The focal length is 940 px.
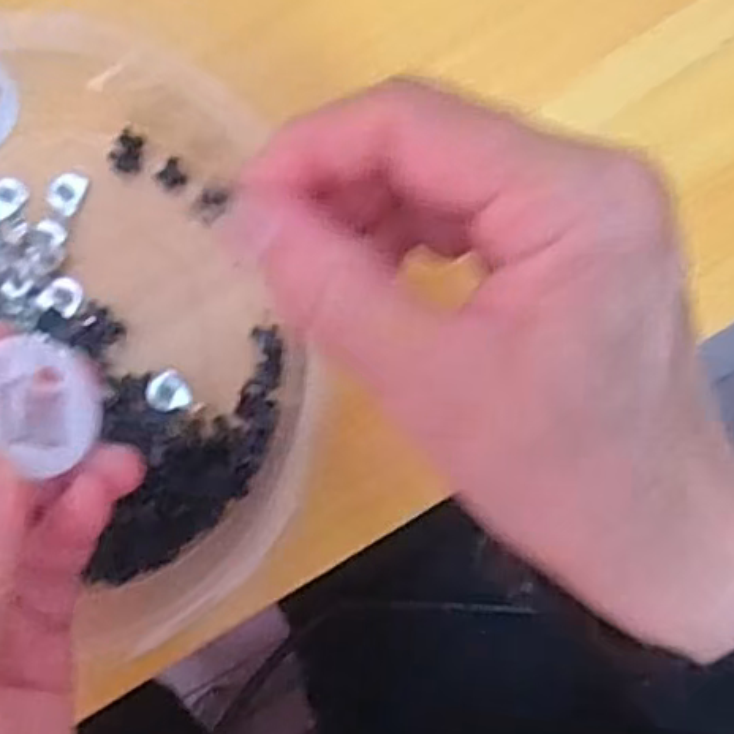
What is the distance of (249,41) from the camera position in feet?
1.04

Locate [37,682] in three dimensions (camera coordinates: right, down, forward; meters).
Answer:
(-0.085, 0.081, 0.231)

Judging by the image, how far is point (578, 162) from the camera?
0.18 meters

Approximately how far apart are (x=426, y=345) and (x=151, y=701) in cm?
29.4

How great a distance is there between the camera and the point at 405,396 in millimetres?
190

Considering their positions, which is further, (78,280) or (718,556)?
(78,280)

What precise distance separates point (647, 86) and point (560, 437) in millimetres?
179

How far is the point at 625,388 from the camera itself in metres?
0.18

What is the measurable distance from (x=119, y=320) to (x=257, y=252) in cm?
12.4

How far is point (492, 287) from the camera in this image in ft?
0.60

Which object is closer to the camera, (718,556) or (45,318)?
(718,556)

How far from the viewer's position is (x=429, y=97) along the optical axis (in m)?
0.19

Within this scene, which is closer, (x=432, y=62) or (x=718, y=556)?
(x=718, y=556)

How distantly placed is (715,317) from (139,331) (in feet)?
0.61

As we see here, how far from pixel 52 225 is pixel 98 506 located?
0.415 feet

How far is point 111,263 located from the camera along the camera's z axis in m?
0.31

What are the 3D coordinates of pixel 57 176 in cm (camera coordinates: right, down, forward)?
(-10.4, -6.4, 30.8)

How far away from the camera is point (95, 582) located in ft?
0.95

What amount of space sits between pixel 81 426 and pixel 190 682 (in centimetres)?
23.5

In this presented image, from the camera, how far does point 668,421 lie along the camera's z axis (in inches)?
7.23

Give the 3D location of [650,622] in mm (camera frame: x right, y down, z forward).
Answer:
(57, 52, 195)
